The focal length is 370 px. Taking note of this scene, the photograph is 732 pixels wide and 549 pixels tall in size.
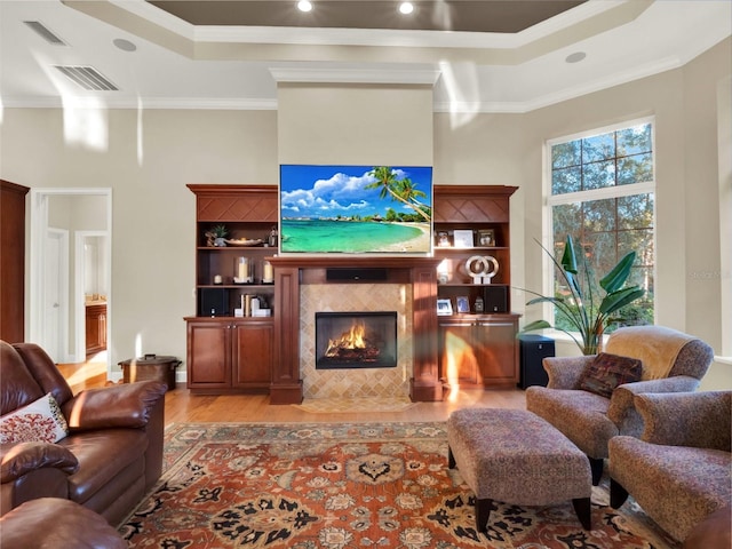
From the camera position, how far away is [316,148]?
14.2 feet

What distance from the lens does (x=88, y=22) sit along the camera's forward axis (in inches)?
138

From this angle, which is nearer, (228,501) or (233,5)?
(228,501)

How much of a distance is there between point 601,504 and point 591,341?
191 centimetres

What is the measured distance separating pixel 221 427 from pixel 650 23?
5596mm

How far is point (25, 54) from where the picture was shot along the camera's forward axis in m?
4.03

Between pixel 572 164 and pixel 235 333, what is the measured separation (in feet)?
15.9

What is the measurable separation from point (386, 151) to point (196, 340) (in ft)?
10.4

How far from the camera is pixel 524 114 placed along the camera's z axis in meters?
5.14

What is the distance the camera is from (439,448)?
9.78 ft

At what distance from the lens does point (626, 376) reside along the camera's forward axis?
2785 mm

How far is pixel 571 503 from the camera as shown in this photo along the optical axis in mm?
2244

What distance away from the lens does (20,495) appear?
1463 millimetres

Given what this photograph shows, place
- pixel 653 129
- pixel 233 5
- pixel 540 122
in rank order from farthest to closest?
pixel 540 122, pixel 653 129, pixel 233 5

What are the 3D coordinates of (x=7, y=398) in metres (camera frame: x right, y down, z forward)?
(-2.00, 0.69, 2.07)

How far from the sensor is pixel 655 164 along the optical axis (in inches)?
166

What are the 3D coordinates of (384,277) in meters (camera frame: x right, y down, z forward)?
(0.22, 0.03, 4.42)

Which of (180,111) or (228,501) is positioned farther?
(180,111)

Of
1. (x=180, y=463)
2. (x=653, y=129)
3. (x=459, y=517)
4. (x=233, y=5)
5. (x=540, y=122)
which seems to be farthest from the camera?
(x=540, y=122)

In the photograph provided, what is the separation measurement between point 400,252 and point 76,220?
18.7 ft

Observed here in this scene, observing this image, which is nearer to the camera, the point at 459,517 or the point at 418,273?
the point at 459,517

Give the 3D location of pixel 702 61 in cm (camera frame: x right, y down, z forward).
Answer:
(346, -219, 382)

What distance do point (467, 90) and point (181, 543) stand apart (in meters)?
5.22
